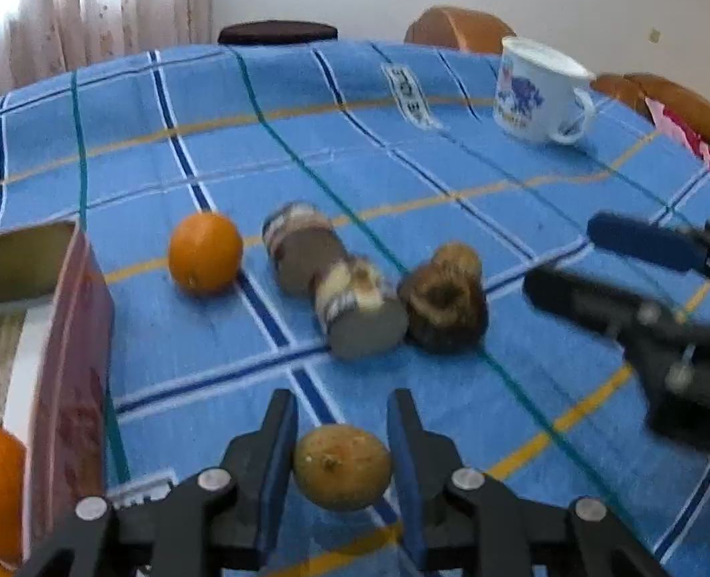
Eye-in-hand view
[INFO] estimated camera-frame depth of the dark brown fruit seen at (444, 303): 16 cm.
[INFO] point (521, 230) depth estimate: 25 cm.
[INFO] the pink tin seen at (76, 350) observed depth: 12 cm.
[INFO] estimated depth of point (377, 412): 15 cm.
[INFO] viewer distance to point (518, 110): 37 cm.
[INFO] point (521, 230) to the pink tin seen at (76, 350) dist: 25 cm.
